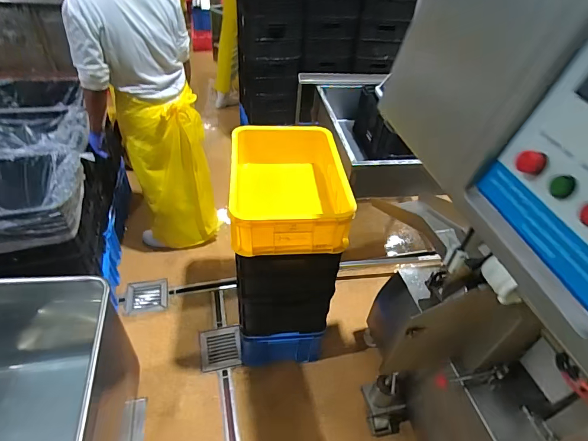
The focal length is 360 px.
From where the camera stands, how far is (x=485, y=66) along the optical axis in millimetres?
613

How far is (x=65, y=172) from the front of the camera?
1312mm

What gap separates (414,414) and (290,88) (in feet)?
6.469

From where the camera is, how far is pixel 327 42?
2.301 metres

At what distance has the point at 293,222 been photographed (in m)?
1.036

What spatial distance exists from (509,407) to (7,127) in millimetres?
2167

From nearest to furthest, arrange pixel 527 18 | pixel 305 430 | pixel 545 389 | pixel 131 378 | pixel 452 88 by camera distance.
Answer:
pixel 527 18
pixel 452 88
pixel 545 389
pixel 131 378
pixel 305 430

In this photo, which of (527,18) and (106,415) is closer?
(527,18)

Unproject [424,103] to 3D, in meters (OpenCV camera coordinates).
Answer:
(0.256, -0.230, 0.710)

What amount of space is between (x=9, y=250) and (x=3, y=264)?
3.74 inches

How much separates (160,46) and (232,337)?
1274 mm

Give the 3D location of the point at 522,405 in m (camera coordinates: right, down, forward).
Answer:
(0.673, 0.544, 1.063)

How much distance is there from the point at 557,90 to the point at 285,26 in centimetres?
202.4

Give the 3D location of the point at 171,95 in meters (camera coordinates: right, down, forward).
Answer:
(-0.479, -0.491, 1.416)

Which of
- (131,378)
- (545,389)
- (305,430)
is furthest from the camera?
(305,430)

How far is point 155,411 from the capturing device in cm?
142.1

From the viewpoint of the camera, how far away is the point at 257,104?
2448 mm

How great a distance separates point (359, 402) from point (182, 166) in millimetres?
1296

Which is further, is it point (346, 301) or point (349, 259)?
point (349, 259)

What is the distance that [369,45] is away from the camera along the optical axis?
7.680ft

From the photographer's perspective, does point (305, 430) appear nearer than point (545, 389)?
No

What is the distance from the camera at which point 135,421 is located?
1.155m

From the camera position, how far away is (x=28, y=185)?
55.01 inches
